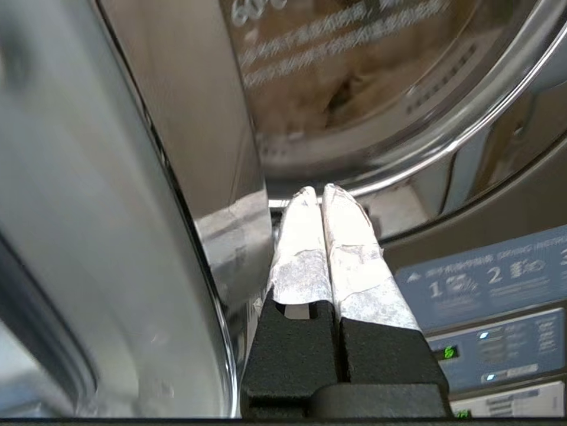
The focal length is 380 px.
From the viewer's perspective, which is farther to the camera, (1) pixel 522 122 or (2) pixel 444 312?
(2) pixel 444 312

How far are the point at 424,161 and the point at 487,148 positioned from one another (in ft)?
0.165

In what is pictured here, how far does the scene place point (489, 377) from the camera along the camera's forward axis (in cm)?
45.9

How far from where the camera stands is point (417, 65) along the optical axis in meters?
0.287

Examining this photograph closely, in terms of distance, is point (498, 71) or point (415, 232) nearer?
point (498, 71)

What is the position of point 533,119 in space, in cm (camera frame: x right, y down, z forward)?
(19.7, -7.4, 29.7)

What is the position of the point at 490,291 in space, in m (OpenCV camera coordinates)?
(0.212, 0.081, 0.388)

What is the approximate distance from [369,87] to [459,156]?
0.310 ft

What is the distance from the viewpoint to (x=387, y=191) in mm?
332

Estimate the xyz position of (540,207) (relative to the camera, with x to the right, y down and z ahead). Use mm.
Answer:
(229, -4, 337)

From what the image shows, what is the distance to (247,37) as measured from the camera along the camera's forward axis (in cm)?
27.6

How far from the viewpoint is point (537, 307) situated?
39.9 cm

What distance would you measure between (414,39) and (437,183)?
0.118 metres

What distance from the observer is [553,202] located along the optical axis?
1.096 feet

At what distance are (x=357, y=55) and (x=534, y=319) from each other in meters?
0.339

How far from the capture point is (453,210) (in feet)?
1.118

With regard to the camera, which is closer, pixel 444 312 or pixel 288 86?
pixel 288 86

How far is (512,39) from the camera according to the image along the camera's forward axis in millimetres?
274

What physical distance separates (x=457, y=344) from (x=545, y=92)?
0.280m

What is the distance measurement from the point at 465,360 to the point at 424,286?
133mm

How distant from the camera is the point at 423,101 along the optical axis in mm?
298
